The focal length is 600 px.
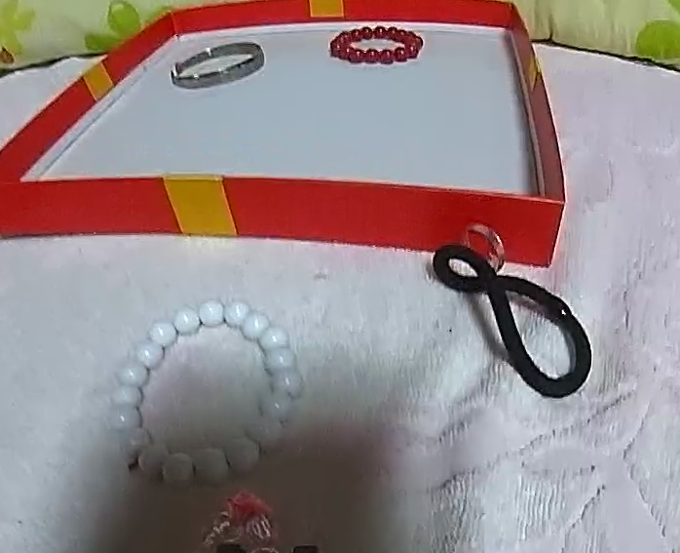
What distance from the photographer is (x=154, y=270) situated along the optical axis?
0.235m

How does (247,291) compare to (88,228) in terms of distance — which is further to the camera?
(88,228)

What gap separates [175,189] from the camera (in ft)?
0.759

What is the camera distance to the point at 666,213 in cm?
25.9

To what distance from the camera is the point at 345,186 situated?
8.53 inches

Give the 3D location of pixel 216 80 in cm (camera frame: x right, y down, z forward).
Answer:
(-7.3, -12.7, 36.2)

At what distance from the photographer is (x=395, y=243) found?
0.231 metres

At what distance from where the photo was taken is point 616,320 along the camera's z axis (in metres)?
0.204

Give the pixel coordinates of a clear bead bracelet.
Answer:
(245, 513)

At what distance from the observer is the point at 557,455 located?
0.162 m

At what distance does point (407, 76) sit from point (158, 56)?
196mm

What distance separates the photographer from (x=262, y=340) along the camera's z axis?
0.648 feet

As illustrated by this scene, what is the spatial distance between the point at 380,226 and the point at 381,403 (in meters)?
0.075

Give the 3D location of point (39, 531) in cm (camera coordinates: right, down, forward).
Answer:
(-8.9, 7.3, 15.0)

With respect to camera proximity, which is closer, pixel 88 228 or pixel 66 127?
pixel 88 228

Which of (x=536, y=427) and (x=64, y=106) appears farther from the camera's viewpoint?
(x=64, y=106)

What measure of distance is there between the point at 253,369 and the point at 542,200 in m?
0.117

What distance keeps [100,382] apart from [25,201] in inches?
4.45
